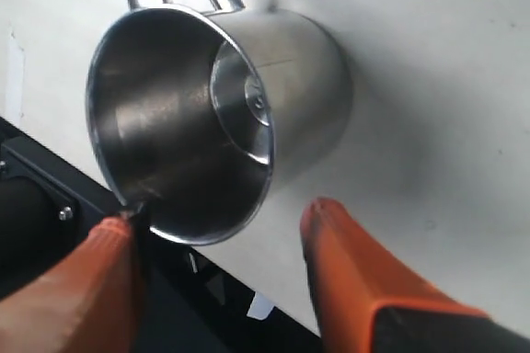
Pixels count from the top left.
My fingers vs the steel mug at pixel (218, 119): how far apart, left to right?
0.6cm to the left

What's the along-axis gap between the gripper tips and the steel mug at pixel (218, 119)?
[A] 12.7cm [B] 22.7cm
A

